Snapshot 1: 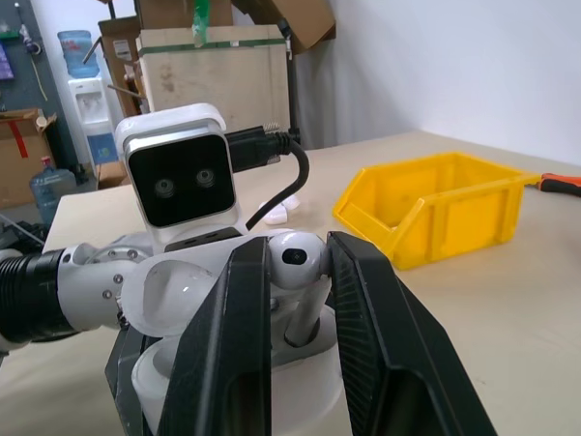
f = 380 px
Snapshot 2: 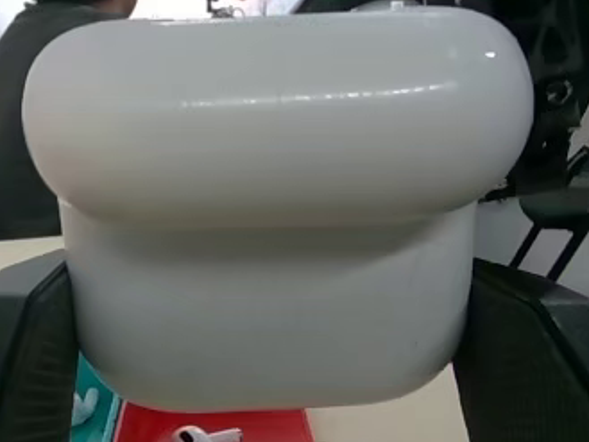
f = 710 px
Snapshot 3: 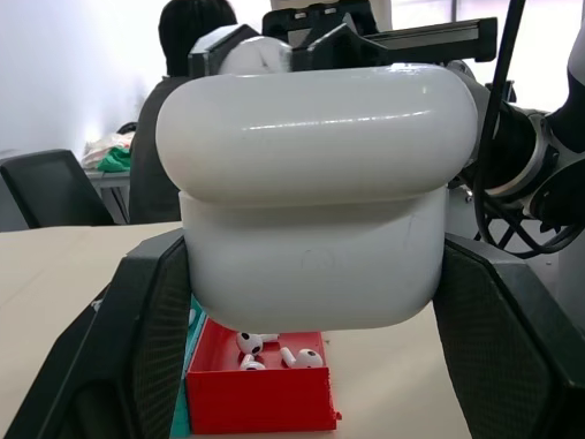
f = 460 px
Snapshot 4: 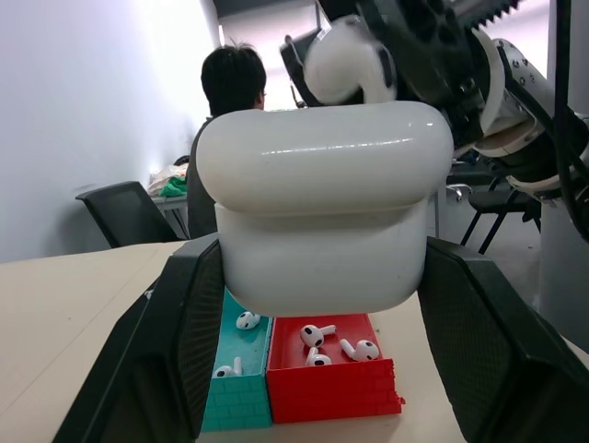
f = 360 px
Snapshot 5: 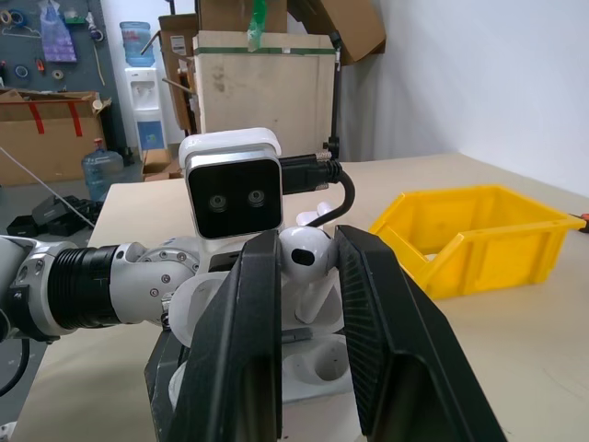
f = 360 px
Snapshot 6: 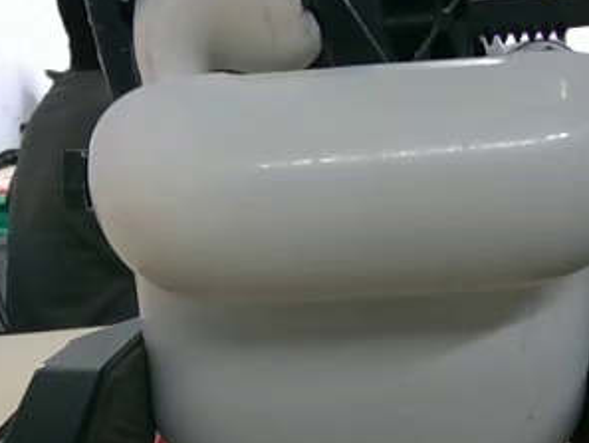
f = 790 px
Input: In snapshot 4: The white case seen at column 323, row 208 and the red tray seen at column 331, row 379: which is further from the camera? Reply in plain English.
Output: The red tray is the farther one.
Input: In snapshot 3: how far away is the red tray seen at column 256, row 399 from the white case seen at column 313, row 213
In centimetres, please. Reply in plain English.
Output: 18.0 centimeters
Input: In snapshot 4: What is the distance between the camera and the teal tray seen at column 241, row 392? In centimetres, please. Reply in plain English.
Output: It's 21.7 centimeters away.
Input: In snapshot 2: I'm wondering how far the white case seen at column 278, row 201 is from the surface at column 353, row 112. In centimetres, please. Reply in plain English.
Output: 1.2 centimeters or so.
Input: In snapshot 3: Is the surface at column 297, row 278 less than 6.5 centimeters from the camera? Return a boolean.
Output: false
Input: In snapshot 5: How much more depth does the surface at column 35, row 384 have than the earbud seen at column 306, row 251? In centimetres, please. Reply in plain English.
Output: Estimated 16.8 centimeters.
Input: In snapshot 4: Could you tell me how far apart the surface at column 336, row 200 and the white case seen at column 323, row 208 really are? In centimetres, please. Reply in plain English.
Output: Best guess: 0.3 centimeters.
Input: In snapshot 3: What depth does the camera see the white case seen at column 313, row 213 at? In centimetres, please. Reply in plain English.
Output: I'd say 8.4 centimeters.
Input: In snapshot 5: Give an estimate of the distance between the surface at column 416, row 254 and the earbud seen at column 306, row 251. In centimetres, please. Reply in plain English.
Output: That's roughly 30.4 centimeters.
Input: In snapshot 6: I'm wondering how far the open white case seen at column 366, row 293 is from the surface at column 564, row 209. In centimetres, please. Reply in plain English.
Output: Just about 2.0 centimeters.
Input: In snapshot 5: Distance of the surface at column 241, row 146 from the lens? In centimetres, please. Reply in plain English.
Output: It's 15.7 centimeters away.
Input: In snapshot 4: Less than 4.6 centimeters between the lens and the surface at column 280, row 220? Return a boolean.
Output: false
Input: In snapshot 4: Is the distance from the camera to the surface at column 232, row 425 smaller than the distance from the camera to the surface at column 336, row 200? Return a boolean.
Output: false
